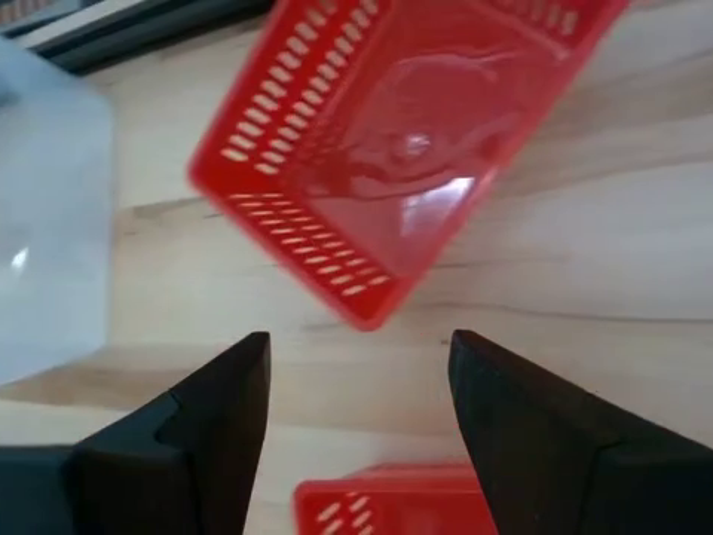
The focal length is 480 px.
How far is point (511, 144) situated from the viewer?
0.649ft

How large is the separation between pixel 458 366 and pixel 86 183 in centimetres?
34.3

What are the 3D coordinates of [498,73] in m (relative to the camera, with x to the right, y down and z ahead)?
(0.069, -0.096, 0.245)

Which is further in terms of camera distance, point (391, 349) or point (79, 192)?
point (79, 192)

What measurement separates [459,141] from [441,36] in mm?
58

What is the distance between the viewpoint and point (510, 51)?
0.242 m

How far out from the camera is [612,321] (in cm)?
22.4

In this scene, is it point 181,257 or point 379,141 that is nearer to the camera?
point 379,141

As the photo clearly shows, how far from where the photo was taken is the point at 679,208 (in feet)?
0.716

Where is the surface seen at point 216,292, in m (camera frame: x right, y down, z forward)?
(-0.091, 0.016, 0.301)

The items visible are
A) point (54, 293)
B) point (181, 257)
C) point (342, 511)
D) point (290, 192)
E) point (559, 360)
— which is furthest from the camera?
point (54, 293)

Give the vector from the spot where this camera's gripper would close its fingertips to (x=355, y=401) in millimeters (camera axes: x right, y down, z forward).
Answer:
(-1, 55, 154)

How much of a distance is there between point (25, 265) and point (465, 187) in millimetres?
356

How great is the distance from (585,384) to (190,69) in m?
0.300

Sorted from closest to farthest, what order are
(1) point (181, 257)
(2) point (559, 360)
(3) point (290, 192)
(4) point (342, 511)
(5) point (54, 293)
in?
(4) point (342, 511) → (2) point (559, 360) → (3) point (290, 192) → (1) point (181, 257) → (5) point (54, 293)

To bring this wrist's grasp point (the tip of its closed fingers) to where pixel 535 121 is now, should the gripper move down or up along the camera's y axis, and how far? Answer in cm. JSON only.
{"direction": "up", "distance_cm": 7.6}

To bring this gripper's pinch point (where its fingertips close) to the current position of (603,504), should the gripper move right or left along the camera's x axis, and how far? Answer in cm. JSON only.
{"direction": "right", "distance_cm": 3.0}

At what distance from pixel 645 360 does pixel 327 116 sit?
195 millimetres

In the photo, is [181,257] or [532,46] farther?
[181,257]

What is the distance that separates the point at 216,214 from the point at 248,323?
7.4 centimetres

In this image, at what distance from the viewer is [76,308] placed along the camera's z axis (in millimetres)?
346

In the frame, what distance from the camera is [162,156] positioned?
323 mm

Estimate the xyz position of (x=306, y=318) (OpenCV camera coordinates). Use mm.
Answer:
(-30, 30, 277)

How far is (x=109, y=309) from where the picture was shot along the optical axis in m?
0.334

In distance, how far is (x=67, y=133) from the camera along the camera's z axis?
0.353 m

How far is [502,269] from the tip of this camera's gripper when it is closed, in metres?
0.151

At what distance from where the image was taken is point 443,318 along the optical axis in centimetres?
25.0
